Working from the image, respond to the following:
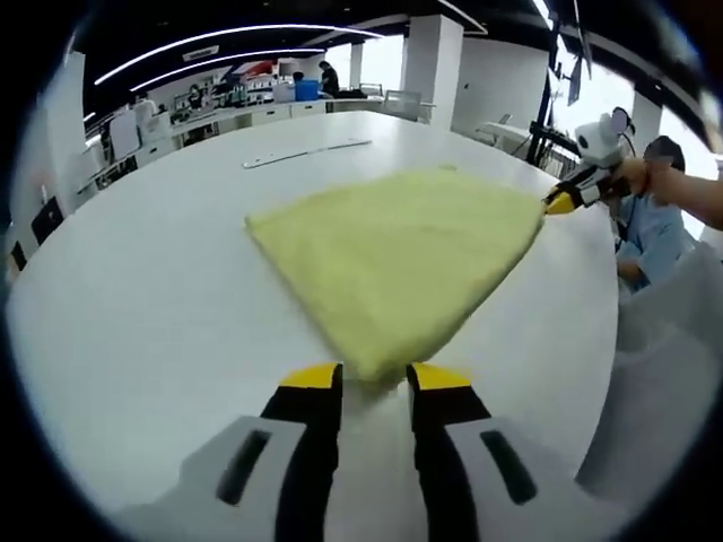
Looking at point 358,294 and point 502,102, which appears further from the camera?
point 502,102

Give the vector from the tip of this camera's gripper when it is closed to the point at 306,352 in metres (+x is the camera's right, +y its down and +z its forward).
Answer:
(-0.038, 0.002, 0.012)

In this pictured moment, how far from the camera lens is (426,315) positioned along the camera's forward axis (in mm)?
156

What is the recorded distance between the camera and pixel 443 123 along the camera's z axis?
384.4 cm

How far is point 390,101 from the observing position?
2.48 metres

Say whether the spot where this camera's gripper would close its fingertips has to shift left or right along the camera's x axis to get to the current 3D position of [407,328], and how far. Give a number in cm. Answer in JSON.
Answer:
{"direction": "right", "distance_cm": 2.5}

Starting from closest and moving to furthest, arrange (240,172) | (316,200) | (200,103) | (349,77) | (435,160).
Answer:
(316,200) → (240,172) → (435,160) → (200,103) → (349,77)

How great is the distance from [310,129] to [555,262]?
714 millimetres

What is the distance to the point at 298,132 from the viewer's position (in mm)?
595

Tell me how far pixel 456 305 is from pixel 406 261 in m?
0.06

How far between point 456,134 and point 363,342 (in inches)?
34.03

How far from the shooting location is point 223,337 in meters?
0.14

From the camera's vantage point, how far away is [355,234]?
8.46 inches

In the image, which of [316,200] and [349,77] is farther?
[349,77]

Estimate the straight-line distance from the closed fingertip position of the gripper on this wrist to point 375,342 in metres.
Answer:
0.02

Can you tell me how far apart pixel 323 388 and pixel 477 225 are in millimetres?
236

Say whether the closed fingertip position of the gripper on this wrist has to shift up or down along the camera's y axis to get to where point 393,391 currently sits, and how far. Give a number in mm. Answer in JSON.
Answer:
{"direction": "down", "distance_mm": 19}

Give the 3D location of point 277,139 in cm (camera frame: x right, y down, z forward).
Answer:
(-25.3, -34.2, 53.6)

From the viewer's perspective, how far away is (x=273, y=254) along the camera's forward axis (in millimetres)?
197

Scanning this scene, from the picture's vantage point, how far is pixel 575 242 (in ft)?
0.85

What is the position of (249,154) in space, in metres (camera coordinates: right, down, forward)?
(-0.278, -0.256, 0.444)

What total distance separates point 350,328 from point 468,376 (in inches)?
3.16

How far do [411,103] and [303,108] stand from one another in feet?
4.34

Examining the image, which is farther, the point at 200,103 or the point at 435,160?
the point at 200,103

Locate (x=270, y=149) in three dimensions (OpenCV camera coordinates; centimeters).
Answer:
(-23.0, -26.7, 45.8)

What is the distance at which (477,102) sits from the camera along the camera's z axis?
11.873 feet

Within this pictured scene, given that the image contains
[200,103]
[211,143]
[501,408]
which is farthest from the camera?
[200,103]
